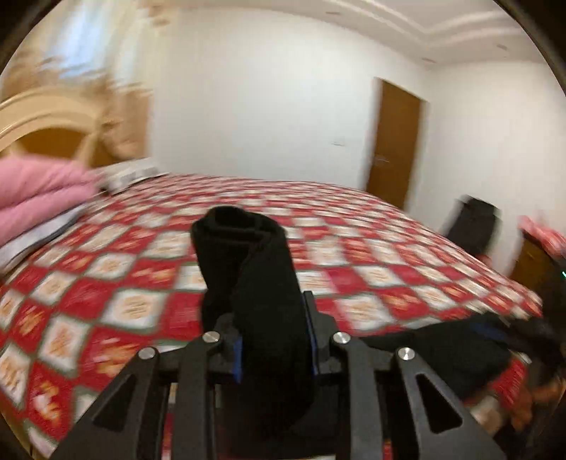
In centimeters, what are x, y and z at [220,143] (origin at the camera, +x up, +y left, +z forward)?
(102.2, 58.8, 204.8)

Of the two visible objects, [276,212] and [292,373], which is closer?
[292,373]

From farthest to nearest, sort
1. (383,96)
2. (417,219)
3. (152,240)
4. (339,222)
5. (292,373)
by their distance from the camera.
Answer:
(417,219) → (383,96) → (339,222) → (152,240) → (292,373)

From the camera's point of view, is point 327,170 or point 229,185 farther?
point 327,170

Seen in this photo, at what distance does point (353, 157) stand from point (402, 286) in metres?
2.373

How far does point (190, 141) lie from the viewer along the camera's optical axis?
1.966 m

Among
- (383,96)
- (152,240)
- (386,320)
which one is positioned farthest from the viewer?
(383,96)

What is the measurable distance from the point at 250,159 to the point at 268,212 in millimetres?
1625

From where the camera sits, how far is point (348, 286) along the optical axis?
0.404 metres

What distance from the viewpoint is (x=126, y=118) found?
1.093 metres

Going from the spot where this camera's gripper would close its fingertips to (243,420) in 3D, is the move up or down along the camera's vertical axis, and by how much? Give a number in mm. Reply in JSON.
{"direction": "down", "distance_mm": 62}

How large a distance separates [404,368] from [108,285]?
1.282 ft

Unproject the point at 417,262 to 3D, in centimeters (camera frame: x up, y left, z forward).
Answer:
(-6.2, -42.1, 54.4)

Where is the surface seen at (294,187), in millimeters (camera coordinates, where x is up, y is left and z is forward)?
(347, -114, 1356)

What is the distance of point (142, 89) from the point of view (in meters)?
1.137

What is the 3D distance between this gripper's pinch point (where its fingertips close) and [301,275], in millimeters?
296

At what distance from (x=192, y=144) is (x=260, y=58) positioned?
1215mm

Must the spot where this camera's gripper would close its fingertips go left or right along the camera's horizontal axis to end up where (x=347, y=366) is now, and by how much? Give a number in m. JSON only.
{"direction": "right", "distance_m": 0.027}

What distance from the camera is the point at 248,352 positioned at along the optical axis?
0.090 meters

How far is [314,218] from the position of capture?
0.761m

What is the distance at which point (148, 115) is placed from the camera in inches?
54.31

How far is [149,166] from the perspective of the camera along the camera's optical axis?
110.3 cm

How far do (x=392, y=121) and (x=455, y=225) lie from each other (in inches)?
59.79

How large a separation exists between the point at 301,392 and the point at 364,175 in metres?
2.803

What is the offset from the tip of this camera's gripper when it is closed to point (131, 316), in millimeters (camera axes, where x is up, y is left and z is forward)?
(-68, 200, 106)

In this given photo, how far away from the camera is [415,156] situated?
244.1 centimetres

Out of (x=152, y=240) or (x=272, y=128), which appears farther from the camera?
(x=272, y=128)
